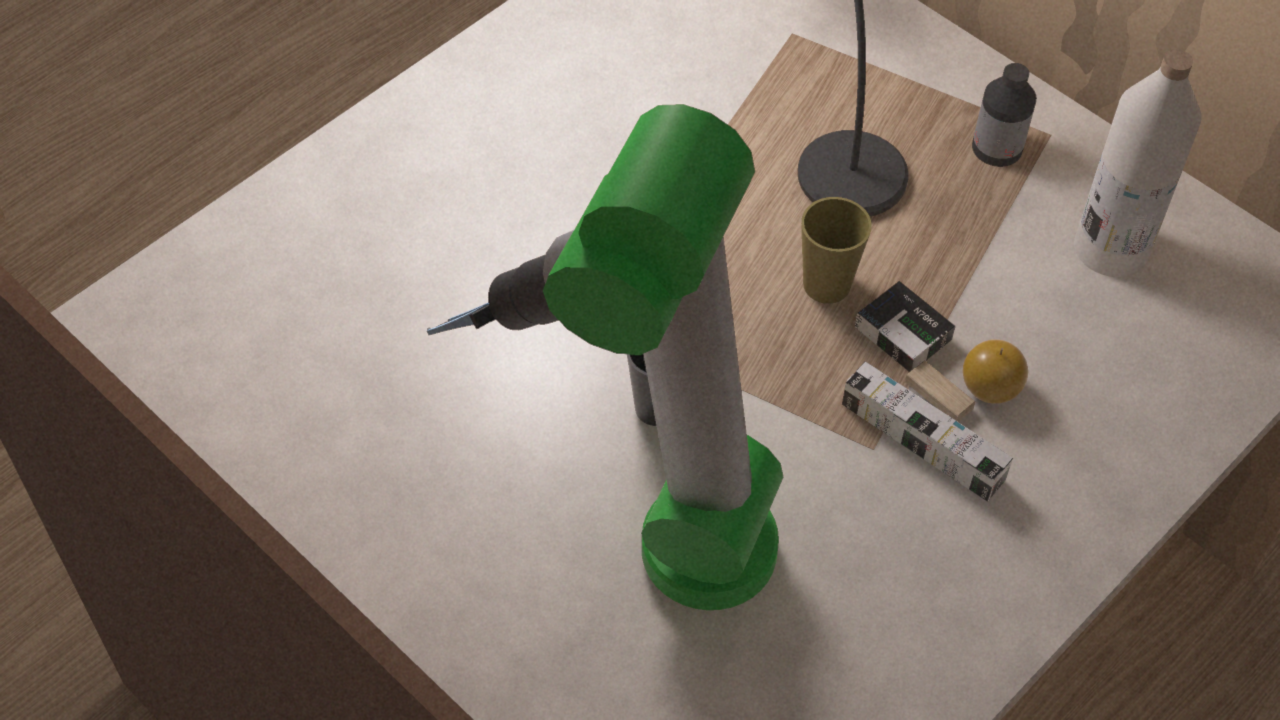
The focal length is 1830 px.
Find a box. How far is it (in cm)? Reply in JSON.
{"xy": [926, 431], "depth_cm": 194.6}
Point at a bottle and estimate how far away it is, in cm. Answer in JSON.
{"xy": [1005, 117], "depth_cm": 215.4}
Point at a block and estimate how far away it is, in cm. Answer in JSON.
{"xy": [940, 391], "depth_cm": 201.2}
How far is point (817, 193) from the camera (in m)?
2.172
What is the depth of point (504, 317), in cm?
164.7
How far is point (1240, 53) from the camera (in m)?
2.211
